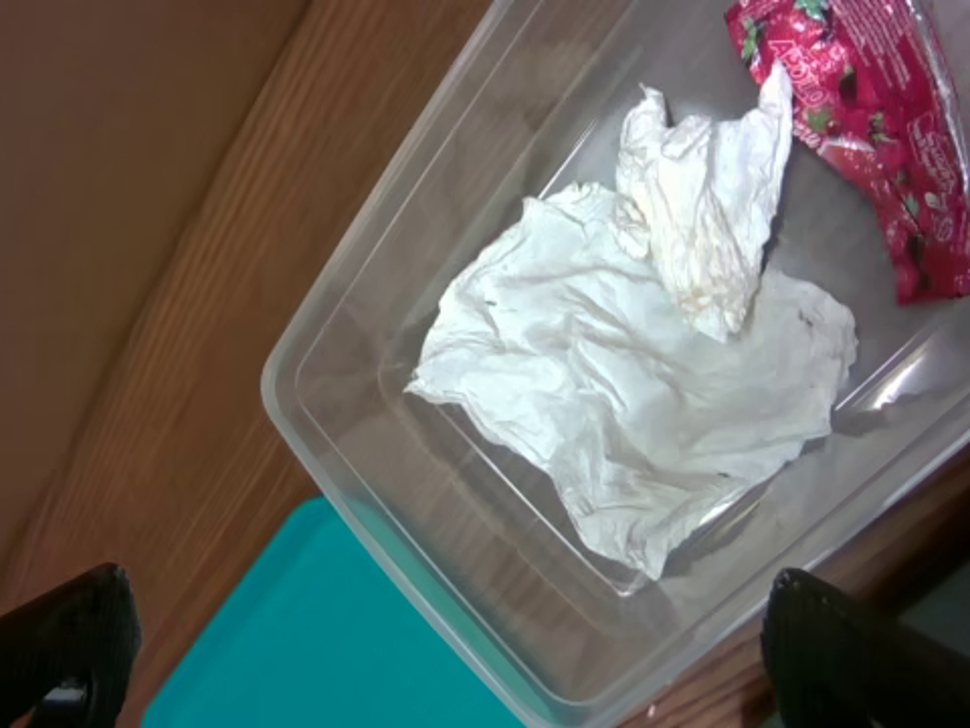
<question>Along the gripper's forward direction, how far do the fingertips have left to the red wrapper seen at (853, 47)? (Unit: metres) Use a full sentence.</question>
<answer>Only counting the approach direction, the red wrapper is forward of the fingertip plane by 0.196m.</answer>
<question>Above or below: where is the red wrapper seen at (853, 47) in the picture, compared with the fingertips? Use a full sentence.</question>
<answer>The red wrapper seen at (853, 47) appears above the fingertips in the picture.</answer>
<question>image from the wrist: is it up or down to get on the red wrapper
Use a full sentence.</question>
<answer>In the camera picture, the jaws need to travel toward the red wrapper by going up.</answer>
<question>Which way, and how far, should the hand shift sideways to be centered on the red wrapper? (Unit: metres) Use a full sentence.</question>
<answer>The left-right offset of the red wrapper with respect to the end effector is 0.149m right.</answer>
